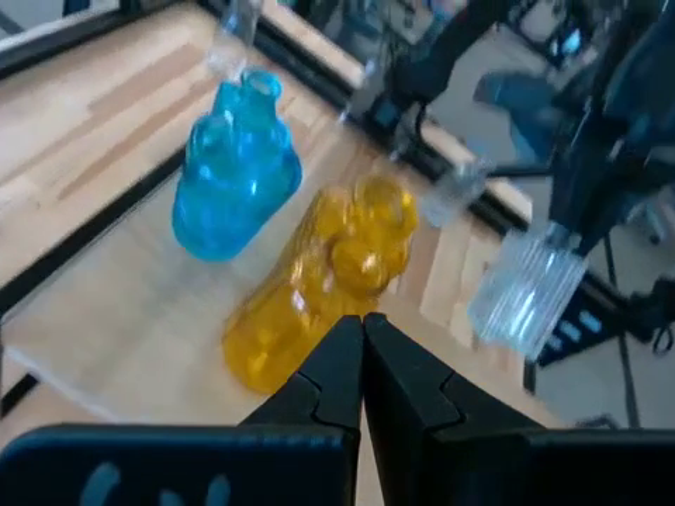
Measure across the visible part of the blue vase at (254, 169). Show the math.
True size ~ 6.8 cm
Edges: (186, 154), (300, 180)
Apparent size = sqrt((300 - 186)**2 + (180 - 154)**2) = 117 px
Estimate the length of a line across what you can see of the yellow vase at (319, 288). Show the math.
True size ~ 15.3 cm
Edges: (250, 386), (395, 183)
Apparent size = sqrt((395 - 250)**2 + (386 - 183)**2) = 249 px
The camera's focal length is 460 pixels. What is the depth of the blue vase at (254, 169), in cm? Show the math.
Distance from the camera = focal length * true size / apparent size = 460 * 6.8 / 117 = 26.7 cm
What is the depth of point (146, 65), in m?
0.599
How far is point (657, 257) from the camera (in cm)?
341.3
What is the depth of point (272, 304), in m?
0.239
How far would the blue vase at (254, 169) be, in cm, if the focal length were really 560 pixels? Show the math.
Distance from the camera = focal length * true size / apparent size = 560 * 6.8 / 117 = 32.5 cm
